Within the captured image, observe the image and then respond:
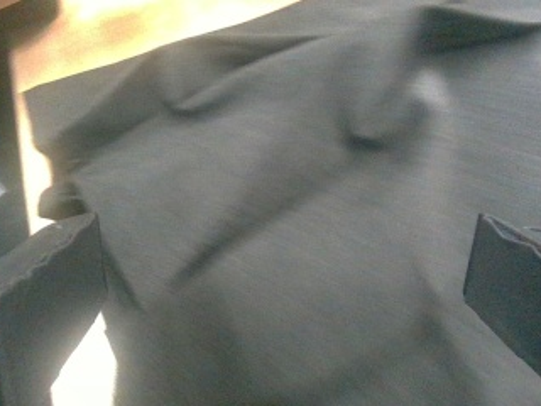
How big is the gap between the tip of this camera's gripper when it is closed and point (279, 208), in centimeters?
6.8

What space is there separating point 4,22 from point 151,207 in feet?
0.64

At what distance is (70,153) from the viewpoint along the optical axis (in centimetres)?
20.0

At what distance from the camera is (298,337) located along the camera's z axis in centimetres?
15.7

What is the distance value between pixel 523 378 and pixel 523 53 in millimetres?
163

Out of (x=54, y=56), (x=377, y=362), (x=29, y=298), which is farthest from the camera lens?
(x=54, y=56)

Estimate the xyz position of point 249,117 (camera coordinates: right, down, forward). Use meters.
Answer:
(-0.012, -0.046, 0.197)

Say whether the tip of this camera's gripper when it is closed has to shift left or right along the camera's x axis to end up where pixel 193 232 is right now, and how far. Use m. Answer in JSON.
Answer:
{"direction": "left", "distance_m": 0.039}

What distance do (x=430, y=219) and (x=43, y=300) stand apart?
0.16 meters

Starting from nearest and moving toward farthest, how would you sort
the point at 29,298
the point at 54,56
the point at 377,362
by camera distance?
the point at 29,298
the point at 377,362
the point at 54,56

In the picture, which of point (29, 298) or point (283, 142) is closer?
point (29, 298)

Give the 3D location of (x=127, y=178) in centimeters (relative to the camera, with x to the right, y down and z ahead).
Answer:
(-7.5, -1.3, 18.9)

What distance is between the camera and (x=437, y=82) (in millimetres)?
203

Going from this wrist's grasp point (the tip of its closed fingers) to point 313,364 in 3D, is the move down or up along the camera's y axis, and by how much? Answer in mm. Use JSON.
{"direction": "down", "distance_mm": 61}

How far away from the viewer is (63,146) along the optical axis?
0.20m

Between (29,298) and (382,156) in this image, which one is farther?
(382,156)

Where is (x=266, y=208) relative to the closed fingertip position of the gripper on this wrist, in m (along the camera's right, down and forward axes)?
(-0.005, -0.004, 0.067)

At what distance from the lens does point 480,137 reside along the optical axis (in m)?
0.19

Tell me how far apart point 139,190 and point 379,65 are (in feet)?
0.47

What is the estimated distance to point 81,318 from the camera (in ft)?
0.24

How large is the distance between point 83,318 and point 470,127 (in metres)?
0.19

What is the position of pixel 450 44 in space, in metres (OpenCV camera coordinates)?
(0.099, -0.087, 0.207)

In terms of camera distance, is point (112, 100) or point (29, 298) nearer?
point (29, 298)

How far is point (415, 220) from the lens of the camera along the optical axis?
17.3 centimetres

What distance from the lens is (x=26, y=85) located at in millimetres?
223

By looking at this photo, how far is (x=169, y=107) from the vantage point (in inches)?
8.11
